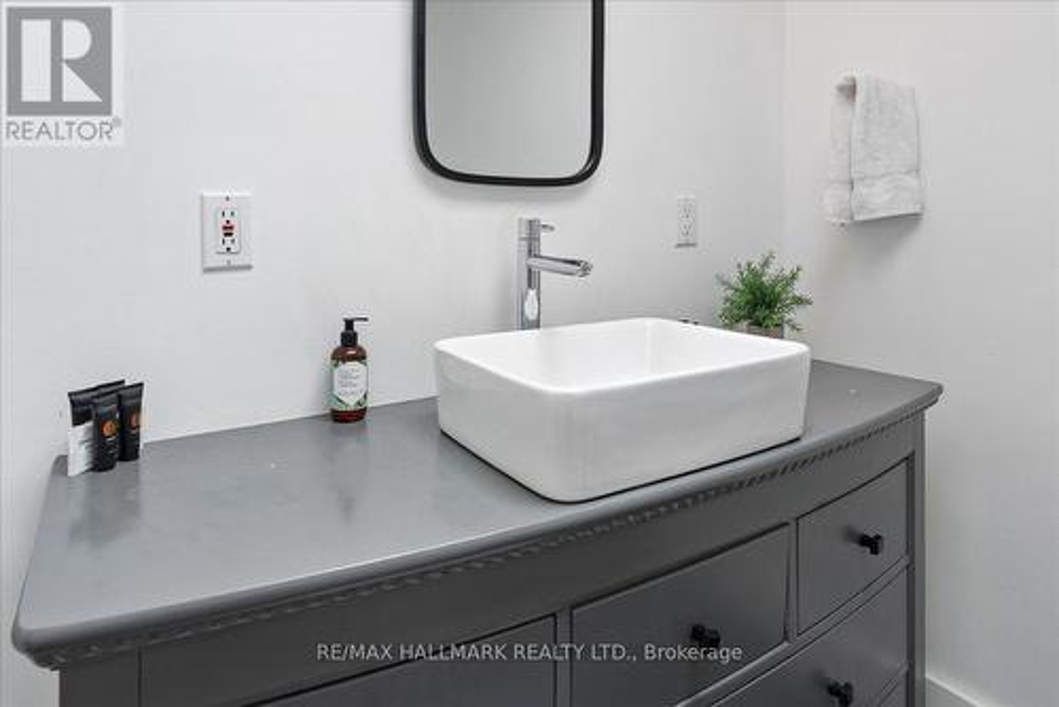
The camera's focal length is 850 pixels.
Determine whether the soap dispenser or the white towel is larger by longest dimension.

the white towel

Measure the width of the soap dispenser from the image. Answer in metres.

roughly 0.06 metres

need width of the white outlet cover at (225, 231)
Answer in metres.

roughly 0.07 metres

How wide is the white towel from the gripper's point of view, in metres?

roughly 0.17 metres

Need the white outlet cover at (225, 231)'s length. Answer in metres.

roughly 0.12 metres

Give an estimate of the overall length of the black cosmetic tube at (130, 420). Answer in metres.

roughly 0.11 metres

